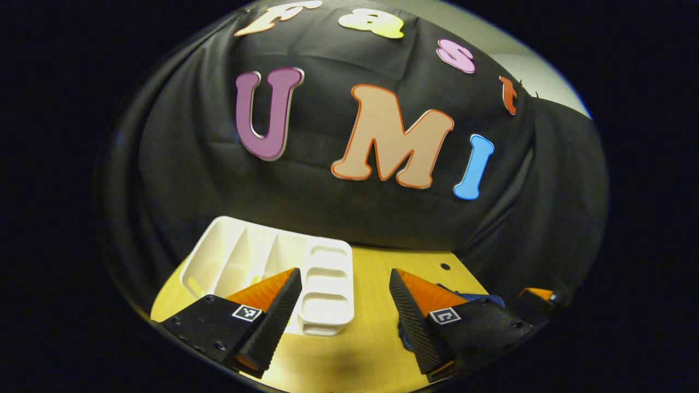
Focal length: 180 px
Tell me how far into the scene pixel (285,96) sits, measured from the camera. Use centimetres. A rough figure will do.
35 cm

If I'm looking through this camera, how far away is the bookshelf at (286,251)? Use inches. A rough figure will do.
16 in

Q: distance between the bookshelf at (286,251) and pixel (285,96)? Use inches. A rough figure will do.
18 in

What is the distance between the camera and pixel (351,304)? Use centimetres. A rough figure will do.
26 cm

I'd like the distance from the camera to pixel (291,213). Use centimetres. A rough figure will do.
55 cm

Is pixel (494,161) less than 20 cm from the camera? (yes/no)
No

